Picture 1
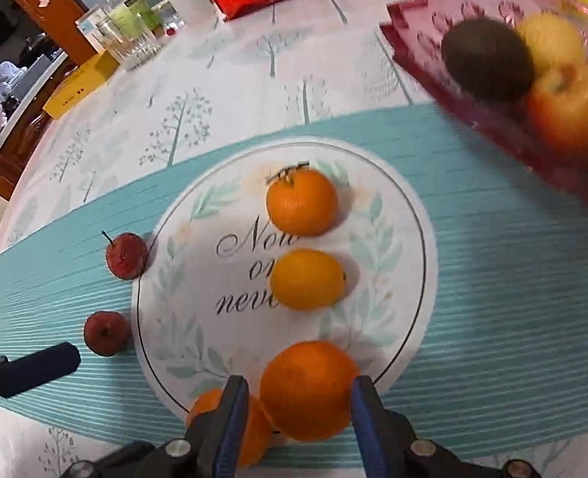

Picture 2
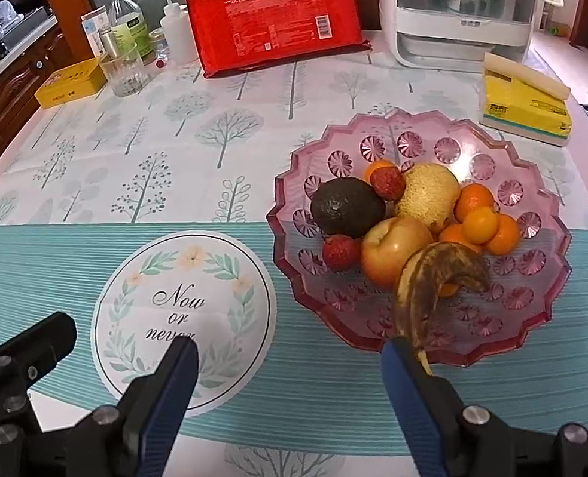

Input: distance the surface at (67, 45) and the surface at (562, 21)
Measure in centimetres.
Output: Approximately 364.2 cm.
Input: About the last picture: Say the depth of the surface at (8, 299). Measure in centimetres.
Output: Approximately 38.0 cm.
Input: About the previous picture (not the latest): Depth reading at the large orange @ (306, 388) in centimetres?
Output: Approximately 11.2 cm.
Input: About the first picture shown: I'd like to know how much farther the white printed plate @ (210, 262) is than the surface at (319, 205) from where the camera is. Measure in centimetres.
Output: Approximately 3.6 cm.
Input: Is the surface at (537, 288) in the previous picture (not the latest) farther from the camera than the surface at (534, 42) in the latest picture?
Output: No.
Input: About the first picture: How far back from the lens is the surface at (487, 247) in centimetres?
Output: Approximately 15.7 cm.
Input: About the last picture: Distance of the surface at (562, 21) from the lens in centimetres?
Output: Approximately 207.2 cm.
